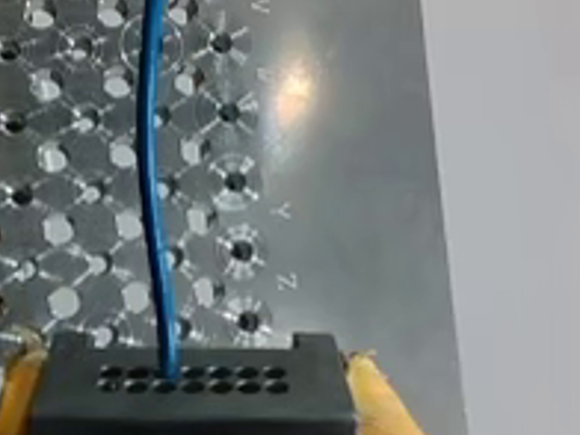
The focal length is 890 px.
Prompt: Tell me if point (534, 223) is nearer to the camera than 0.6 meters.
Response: Yes

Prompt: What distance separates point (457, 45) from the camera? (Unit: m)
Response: Roughly 0.284 meters

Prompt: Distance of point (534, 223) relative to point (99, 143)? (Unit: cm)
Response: Roughly 13.5 centimeters

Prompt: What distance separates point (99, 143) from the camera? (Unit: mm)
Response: Roughly 242 millimeters

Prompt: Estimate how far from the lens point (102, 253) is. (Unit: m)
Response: Roughly 0.239 meters

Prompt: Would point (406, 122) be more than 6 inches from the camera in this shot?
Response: Yes

